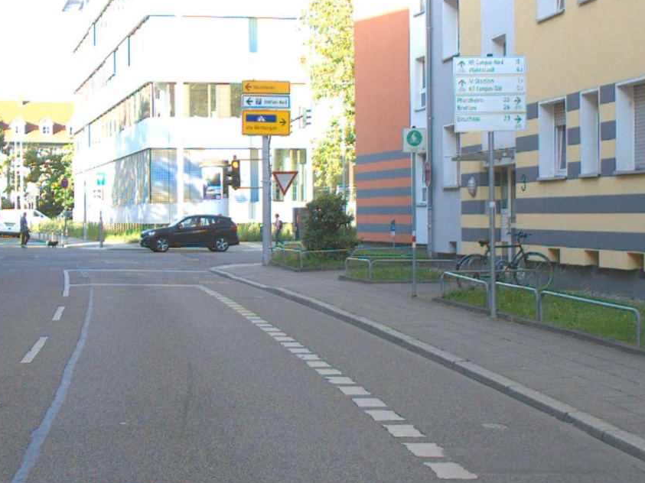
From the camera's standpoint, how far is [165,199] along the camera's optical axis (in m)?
72.6

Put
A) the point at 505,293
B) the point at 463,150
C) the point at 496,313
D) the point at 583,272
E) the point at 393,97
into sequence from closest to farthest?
the point at 496,313, the point at 505,293, the point at 583,272, the point at 463,150, the point at 393,97

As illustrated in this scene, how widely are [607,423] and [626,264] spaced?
35.2 feet

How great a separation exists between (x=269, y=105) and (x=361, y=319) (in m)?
19.7

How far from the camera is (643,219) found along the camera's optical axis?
62.4ft

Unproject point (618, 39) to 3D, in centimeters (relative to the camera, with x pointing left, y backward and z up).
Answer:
(-461, -1972, 302)

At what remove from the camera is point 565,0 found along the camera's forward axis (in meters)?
22.3

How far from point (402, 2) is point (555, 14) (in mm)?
16826

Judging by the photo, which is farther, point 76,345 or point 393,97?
point 393,97

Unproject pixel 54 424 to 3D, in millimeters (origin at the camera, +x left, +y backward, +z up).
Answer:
(1962, -8950, -1279)

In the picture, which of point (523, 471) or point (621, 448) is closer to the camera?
point (523, 471)

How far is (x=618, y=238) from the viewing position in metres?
19.9

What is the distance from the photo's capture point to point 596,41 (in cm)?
2056

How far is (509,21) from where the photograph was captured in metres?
24.6

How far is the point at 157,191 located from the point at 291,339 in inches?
2272

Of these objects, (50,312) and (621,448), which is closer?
(621,448)

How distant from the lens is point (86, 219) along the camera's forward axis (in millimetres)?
74641

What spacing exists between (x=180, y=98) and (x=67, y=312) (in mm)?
49501

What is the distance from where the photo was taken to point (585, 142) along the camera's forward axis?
21.1 metres

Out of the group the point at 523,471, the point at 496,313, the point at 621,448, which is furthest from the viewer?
the point at 496,313

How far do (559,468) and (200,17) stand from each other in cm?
6739

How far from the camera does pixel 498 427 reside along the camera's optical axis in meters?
9.22

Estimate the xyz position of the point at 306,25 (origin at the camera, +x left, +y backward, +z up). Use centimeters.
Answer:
(88, -6534, 1090)
